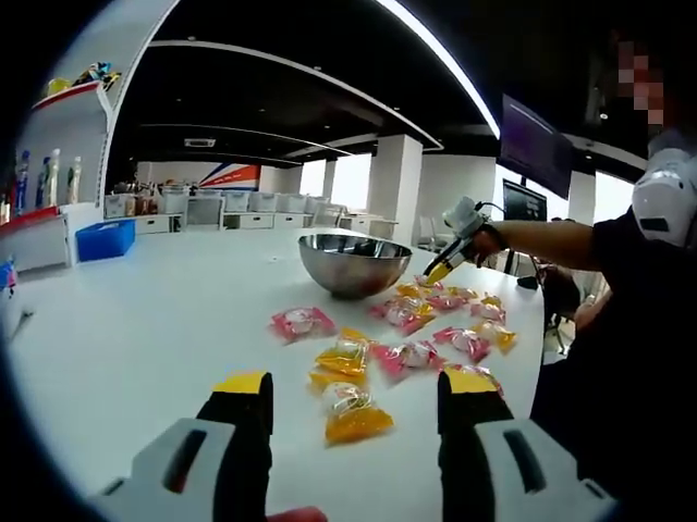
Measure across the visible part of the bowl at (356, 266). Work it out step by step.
Actual size: about 15.9 cm
Opposite edges: (304, 266), (406, 266)
Size in the image = 406 - 304 = 102 px
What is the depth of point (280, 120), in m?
3.847
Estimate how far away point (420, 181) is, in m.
5.050
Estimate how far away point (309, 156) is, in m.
6.145
